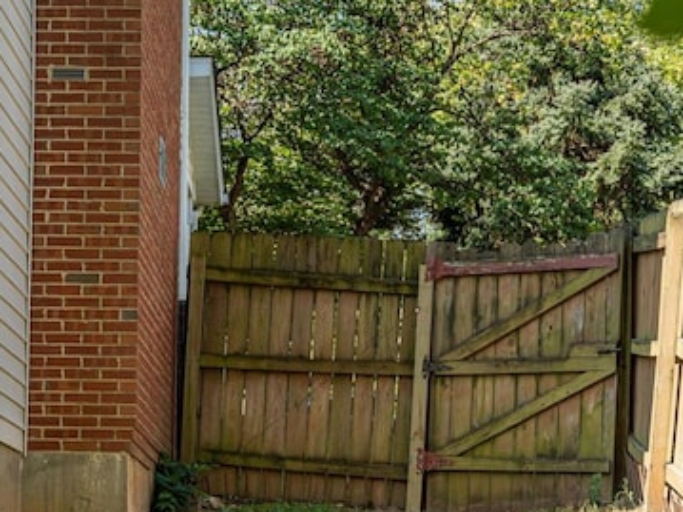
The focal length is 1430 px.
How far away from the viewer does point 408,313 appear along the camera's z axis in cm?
1152

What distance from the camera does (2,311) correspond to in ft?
27.3

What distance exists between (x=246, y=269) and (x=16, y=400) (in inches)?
127

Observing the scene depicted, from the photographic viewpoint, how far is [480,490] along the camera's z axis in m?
11.4

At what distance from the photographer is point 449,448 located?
11.3 m

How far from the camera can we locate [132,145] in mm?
9216

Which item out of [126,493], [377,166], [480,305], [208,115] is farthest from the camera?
[377,166]

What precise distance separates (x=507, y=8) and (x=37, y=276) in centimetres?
1813

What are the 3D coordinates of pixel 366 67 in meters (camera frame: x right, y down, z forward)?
(0.40, -3.05, 23.09)

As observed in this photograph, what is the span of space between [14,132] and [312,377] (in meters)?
3.85

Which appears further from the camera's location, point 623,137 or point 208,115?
point 623,137

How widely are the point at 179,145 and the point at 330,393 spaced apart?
9.16 ft

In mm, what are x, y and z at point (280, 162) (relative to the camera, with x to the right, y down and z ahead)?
(-1056, -1619, 24823)

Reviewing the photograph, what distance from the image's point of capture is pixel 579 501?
36.0 feet

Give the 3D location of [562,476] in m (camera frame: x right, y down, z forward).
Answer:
(1.72, 1.72, 11.08)

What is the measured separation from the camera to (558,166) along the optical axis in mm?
24340

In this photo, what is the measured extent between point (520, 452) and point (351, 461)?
4.57ft

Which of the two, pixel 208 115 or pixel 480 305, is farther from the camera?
pixel 208 115

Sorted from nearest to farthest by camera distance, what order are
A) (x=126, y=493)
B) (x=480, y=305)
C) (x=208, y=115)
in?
(x=126, y=493) < (x=480, y=305) < (x=208, y=115)

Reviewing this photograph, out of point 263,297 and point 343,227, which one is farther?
point 343,227

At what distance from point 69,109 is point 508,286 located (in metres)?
3.86

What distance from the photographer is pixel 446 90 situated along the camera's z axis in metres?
25.6

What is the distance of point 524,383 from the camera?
11.2 m
